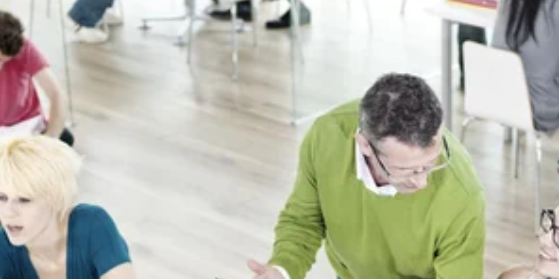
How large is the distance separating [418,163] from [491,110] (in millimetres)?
2622

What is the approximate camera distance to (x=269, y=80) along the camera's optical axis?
23.3 ft

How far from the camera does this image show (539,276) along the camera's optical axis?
124 inches

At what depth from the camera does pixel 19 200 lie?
3190mm

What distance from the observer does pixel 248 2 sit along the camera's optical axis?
786cm

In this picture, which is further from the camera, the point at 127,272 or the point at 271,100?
the point at 271,100

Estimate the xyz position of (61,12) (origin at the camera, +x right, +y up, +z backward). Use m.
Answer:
(-1.07, 0.63, -6.71)

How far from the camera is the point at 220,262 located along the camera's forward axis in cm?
519

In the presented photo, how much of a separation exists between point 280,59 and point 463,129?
5.26 feet

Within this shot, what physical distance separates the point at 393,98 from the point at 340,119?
411 millimetres

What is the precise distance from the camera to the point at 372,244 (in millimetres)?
3215

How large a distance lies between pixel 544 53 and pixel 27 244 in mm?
2648

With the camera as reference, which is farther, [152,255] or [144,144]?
[144,144]

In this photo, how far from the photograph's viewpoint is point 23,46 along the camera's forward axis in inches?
227

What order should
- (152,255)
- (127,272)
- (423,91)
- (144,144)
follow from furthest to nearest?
1. (144,144)
2. (152,255)
3. (127,272)
4. (423,91)

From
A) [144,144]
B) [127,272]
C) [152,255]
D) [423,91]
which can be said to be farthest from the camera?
[144,144]

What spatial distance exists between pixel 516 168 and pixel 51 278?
3.00 metres

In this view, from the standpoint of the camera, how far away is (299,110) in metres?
6.65

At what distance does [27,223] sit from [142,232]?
2270 mm

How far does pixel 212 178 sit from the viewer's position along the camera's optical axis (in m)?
5.99

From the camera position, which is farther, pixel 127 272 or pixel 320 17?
pixel 320 17

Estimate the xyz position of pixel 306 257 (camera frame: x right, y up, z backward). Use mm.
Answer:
(67, -291, -3306)

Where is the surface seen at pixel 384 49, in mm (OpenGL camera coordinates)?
(562, 481, -7194)
